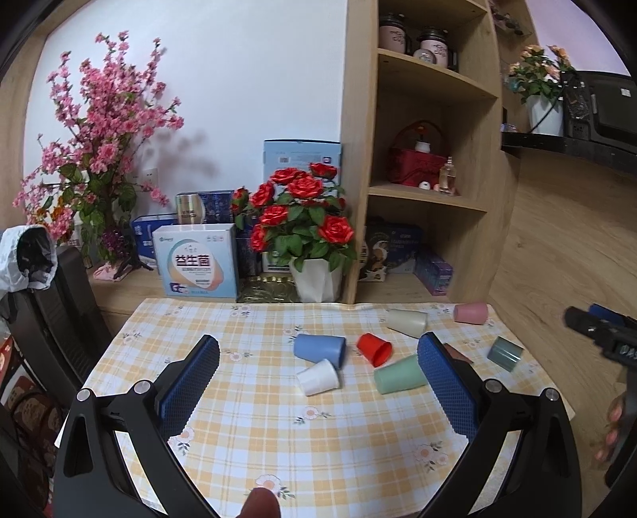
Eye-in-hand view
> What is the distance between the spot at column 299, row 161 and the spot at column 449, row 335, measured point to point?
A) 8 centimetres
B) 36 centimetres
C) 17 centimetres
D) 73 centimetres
D)
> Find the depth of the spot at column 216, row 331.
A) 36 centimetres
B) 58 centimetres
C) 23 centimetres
B)
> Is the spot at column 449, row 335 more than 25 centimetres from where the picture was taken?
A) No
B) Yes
B)
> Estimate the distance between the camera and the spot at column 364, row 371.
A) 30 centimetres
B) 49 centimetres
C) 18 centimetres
B)
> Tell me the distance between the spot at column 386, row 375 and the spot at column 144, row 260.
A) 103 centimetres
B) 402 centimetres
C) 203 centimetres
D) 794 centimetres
A)
